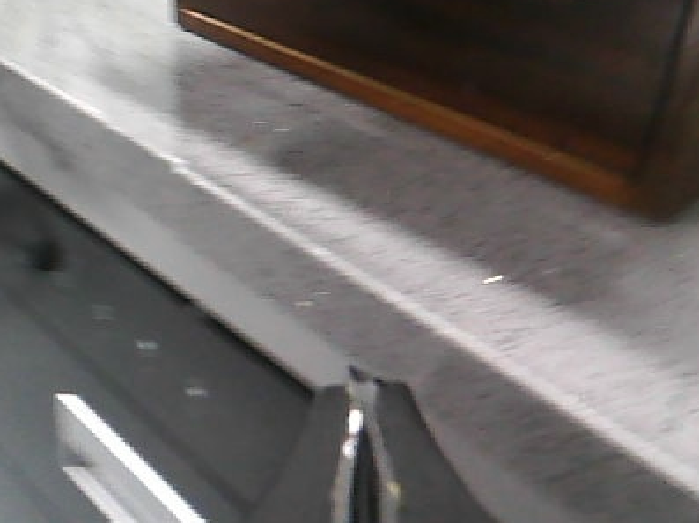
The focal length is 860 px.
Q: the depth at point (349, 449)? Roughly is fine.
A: 0.09 m
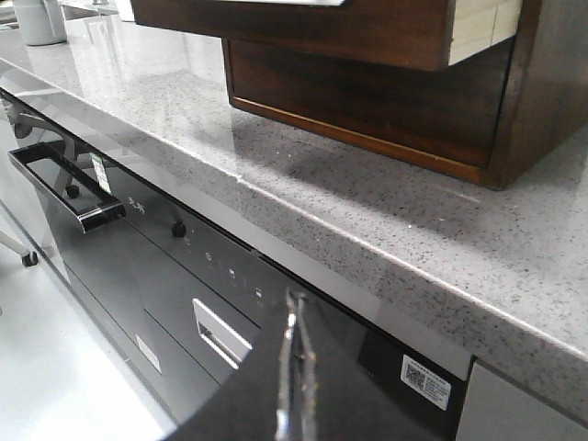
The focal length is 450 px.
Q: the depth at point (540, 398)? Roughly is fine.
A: 0.24 m
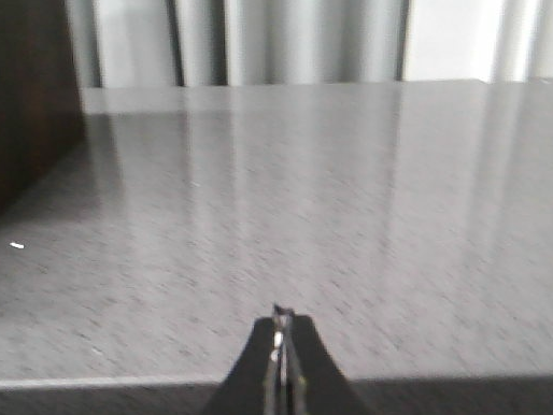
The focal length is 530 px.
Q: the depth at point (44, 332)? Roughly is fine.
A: 0.26 m
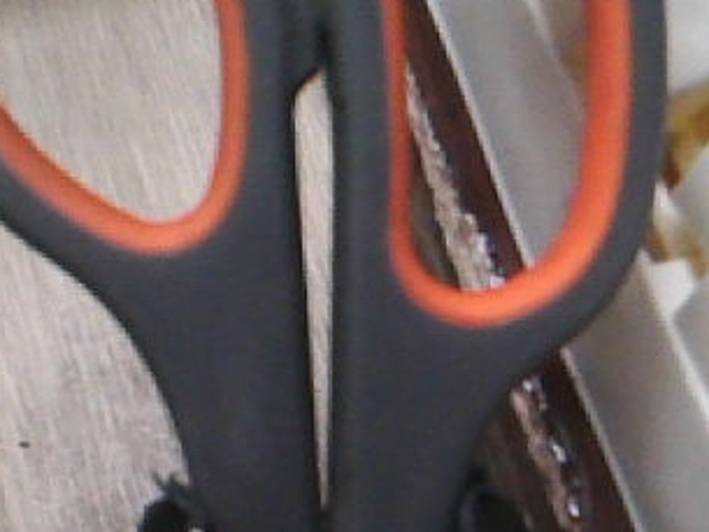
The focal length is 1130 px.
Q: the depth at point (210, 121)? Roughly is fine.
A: 0.25 m
